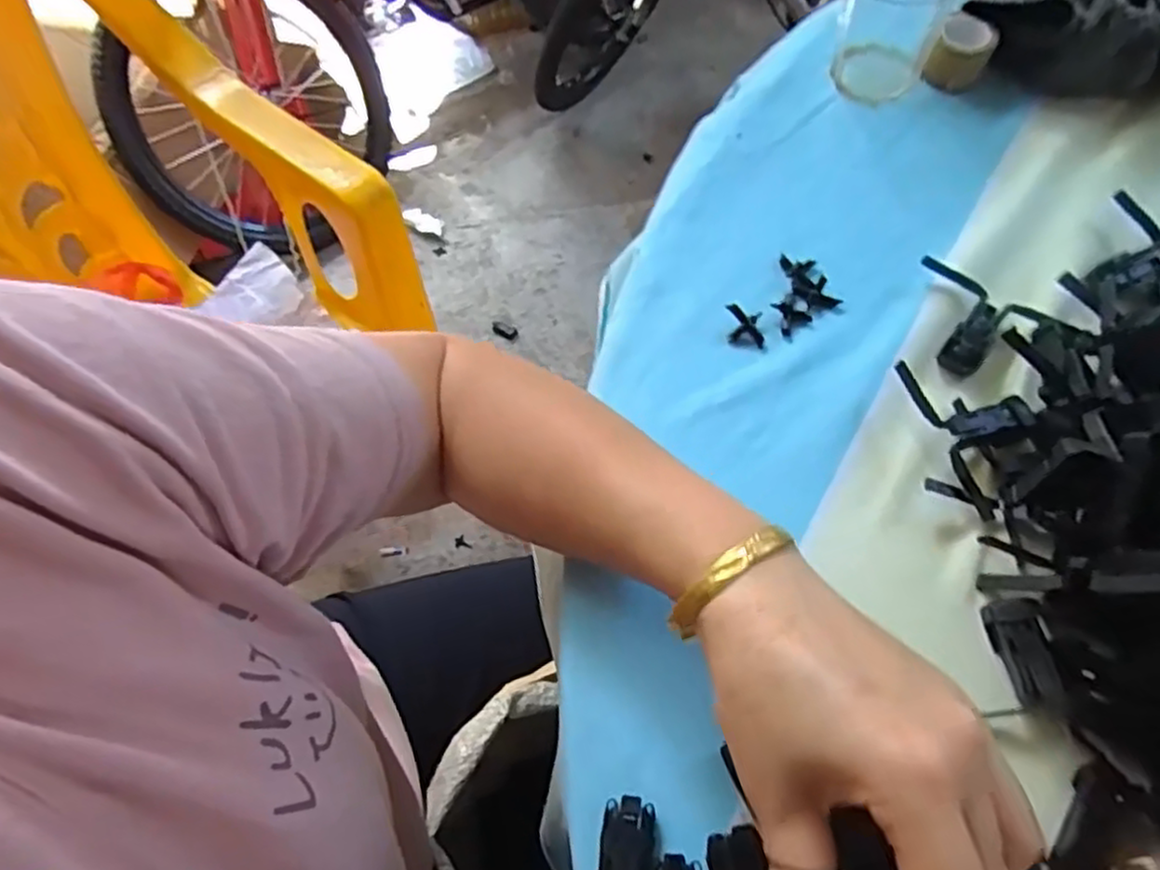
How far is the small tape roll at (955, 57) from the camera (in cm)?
44.2
